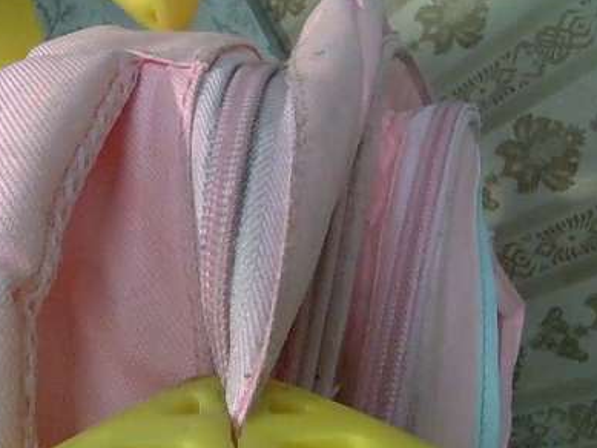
**Question:** Say whether the spot at pixel (149, 249) is located less than 7.1 inches from the camera that shot this. Answer yes or no.
**Answer:** yes

**Question:** Based on this photo, what's the distance between the spot at pixel (227, 267) and the spot at pixel (280, 140)? No need to be exact. Don't use digits.
**Answer:** one inch

**Question:** Estimate how far from the lens the spot at pixel (244, 283) is. No need to be exact. Don't use digits.
**Answer:** four inches

**Question:** Depth to the spot at pixel (46, 36), please. No need to be exact. Don't use digits.
**Answer:** seventeen inches

**Question:** The spot at pixel (145, 378) is how far from the camera? No need to be exact. Don't use digits.
**Answer:** four inches

**Question:** Distance from camera to the spot at pixel (227, 267): does it exceed 2 inches? Answer yes or no.
**Answer:** yes

